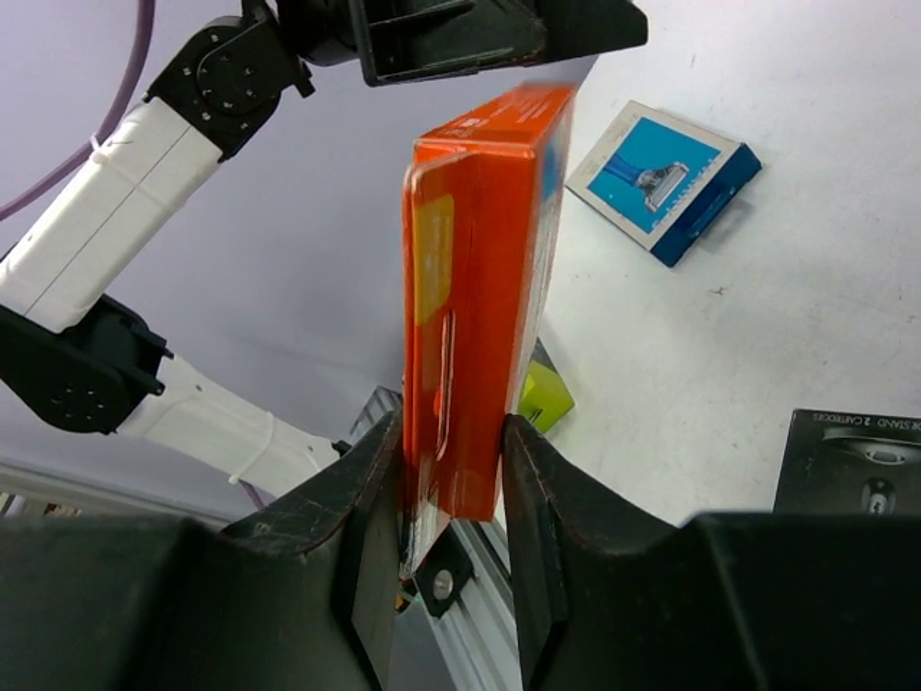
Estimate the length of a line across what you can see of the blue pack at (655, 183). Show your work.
True size: about 11.0 cm
Edges: (621, 227), (699, 128)
Apparent size = sqrt((699 - 621)^2 + (227 - 128)^2) = 126 px
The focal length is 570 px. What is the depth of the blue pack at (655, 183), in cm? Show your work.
Depth = focal length * true size / apparent size = 570 * 11.0 / 126 = 49.8 cm
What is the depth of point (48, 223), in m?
0.36
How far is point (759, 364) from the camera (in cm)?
40.6
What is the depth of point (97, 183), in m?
0.35
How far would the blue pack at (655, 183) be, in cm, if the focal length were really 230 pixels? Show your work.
Depth = focal length * true size / apparent size = 230 * 11.0 / 126 = 20.1 cm
